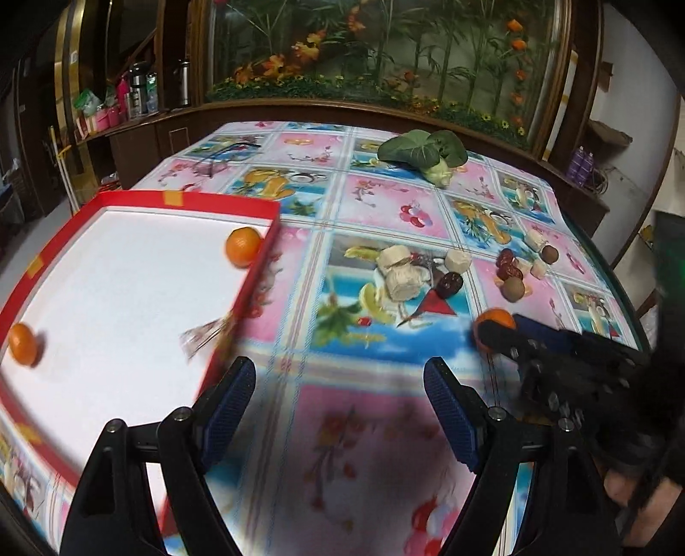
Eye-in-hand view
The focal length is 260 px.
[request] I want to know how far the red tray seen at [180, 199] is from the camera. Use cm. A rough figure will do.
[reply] 22cm
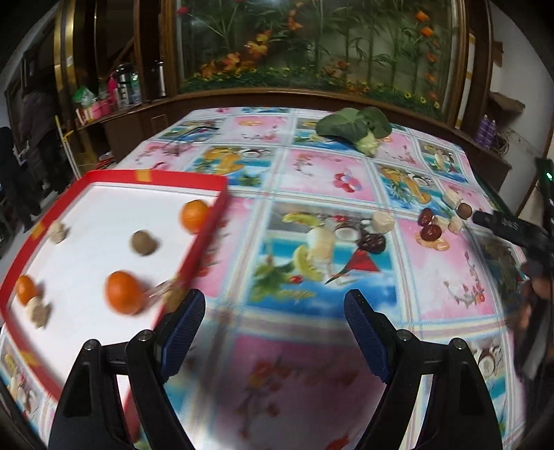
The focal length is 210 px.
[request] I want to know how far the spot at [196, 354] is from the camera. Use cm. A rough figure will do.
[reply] 12cm
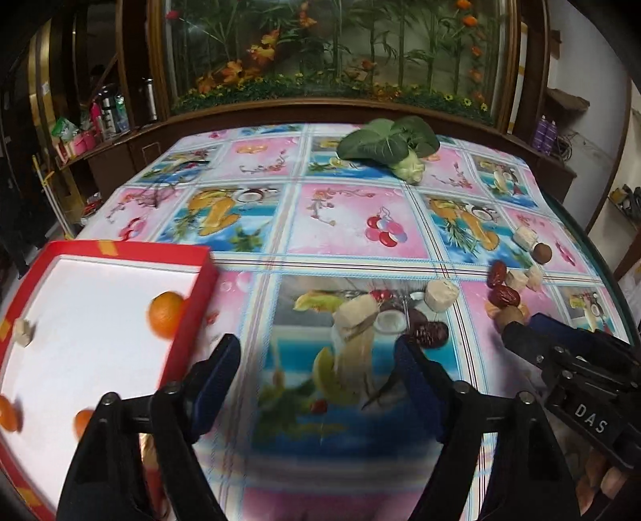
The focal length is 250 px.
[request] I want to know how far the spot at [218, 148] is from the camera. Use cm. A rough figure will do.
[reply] 37cm
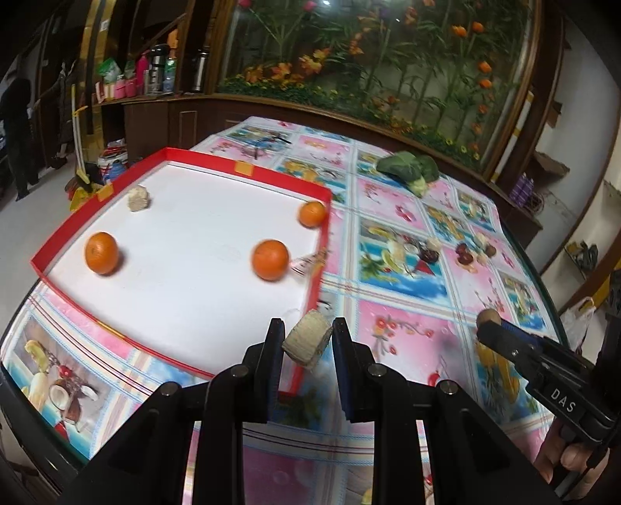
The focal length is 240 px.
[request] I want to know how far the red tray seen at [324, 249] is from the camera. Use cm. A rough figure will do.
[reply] 21cm
